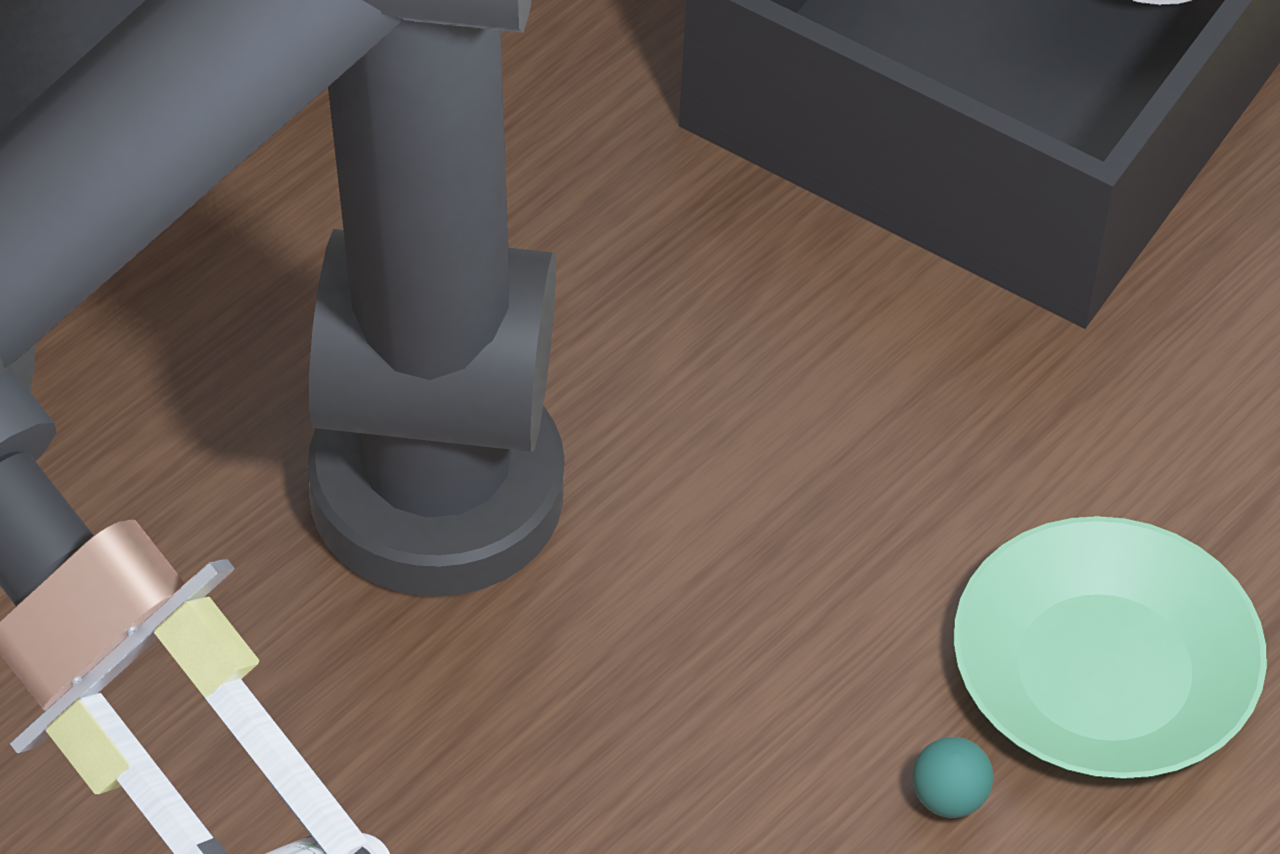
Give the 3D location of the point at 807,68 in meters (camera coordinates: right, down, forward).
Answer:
(0.090, -0.192, 2.156)

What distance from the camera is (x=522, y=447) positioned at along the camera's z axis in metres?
1.98

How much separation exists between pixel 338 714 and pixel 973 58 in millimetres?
562

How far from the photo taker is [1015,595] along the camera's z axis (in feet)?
6.76

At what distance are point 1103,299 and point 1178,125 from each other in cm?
10.5

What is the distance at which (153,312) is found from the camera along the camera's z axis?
7.107 ft

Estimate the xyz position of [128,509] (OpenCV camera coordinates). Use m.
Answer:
(-0.265, 0.043, 2.088)

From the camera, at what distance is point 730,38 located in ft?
7.14

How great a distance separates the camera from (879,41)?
7.532 feet

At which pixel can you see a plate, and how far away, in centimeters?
(1110, 647), 205.1 centimeters

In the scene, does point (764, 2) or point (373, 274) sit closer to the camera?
point (373, 274)

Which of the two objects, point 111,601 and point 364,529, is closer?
point 111,601

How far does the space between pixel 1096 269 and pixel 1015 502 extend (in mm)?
135

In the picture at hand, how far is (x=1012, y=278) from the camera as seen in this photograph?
7.164ft

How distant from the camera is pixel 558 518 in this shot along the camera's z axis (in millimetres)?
2084

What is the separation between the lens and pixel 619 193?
2226 millimetres

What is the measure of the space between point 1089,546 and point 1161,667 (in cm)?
7.5

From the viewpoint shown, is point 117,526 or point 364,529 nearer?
point 117,526
